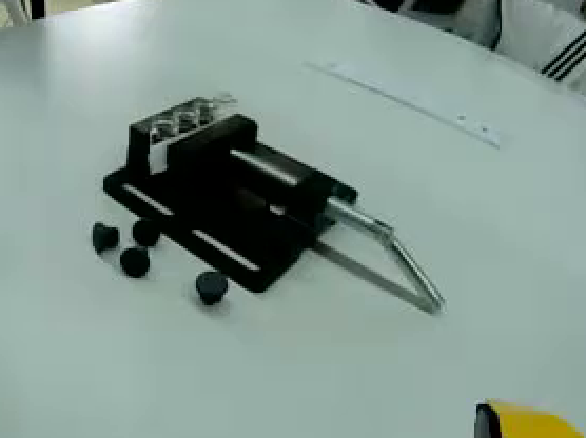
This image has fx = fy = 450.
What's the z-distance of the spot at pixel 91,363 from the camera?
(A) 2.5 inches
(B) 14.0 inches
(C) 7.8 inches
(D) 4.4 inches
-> (C)
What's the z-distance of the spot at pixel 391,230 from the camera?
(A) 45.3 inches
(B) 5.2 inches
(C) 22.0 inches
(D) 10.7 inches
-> (D)
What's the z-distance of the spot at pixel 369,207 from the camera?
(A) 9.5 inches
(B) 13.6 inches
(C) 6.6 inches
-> (B)
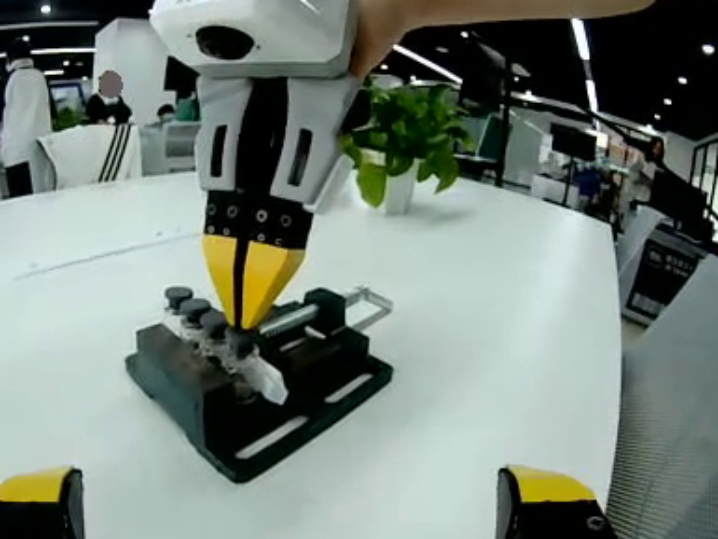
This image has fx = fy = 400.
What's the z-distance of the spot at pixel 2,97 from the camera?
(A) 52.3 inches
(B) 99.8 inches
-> (A)
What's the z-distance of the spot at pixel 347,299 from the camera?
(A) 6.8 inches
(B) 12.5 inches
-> (B)
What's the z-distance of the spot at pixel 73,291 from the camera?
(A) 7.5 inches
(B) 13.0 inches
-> (B)
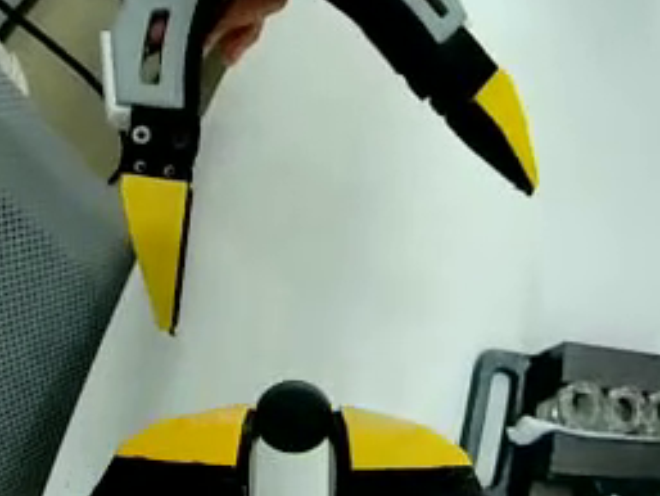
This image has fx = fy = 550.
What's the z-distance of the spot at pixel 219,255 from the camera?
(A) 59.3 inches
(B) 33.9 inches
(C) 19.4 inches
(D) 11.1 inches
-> (D)
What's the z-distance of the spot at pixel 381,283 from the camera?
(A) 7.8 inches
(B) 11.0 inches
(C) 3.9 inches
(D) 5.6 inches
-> (B)
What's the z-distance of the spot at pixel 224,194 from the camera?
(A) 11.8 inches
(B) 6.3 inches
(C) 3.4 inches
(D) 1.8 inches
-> (A)
